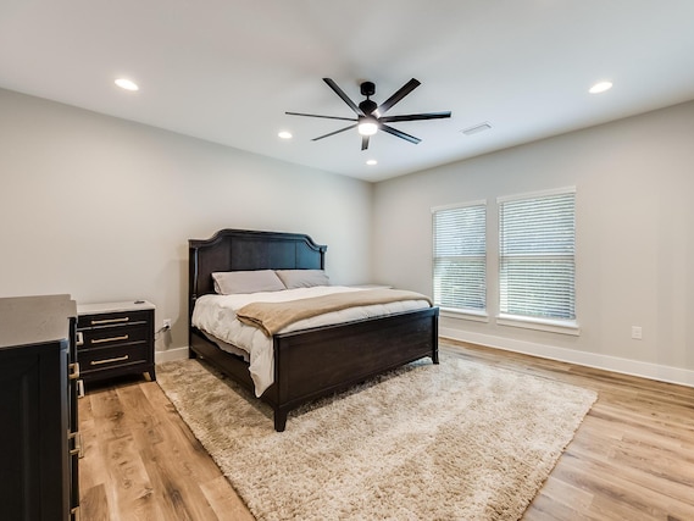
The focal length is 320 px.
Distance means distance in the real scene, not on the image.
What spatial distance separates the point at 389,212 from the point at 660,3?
408 centimetres

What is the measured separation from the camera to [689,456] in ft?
6.01

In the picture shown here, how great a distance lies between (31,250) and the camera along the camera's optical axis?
2997 mm

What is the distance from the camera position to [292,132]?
3.68m

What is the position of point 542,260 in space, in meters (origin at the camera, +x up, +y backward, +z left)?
(0.00, -3.80, -2.37)

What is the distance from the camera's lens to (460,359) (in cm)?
366

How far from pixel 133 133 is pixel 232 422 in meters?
3.13

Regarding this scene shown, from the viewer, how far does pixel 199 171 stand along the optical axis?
12.9 ft

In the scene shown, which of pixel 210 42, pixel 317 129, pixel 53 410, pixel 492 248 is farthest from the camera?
pixel 492 248

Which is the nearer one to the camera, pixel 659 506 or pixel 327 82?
pixel 659 506

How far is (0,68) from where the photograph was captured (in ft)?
8.48

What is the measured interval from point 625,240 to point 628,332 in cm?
94

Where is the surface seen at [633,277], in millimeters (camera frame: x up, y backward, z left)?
(-175, -3155, -2918)

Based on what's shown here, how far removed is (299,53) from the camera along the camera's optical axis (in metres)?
2.30

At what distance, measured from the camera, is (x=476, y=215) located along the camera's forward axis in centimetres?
446

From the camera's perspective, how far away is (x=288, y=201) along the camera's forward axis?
476 centimetres

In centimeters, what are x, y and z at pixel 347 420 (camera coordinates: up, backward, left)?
(-114, -229, 0)

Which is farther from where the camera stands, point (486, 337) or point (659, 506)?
point (486, 337)

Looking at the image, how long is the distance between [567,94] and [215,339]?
389cm

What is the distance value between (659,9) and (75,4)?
3.40 meters

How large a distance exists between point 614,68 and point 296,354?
3212 millimetres

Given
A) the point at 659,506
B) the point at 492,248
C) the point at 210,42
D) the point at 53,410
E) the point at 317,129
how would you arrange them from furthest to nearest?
the point at 492,248 > the point at 317,129 > the point at 210,42 > the point at 659,506 > the point at 53,410

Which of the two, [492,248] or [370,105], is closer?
[370,105]
